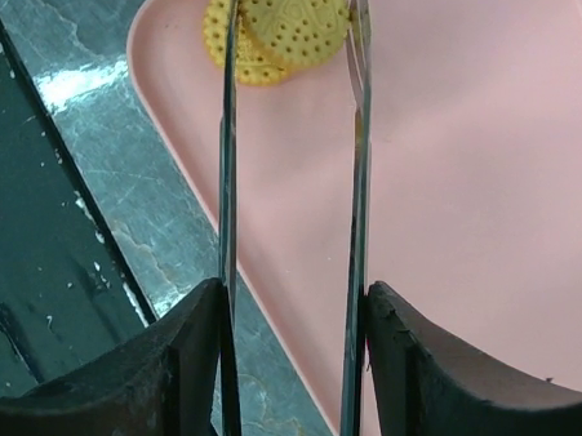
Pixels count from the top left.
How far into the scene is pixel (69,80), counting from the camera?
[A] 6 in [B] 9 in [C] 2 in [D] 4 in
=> B
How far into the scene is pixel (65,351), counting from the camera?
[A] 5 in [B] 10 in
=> B
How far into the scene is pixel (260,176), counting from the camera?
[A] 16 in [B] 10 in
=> B
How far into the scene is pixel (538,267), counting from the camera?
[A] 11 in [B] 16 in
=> A
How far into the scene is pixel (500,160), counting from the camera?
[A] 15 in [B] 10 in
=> B
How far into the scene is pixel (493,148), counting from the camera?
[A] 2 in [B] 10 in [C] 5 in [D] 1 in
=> B
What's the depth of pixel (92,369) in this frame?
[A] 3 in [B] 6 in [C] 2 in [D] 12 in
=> A
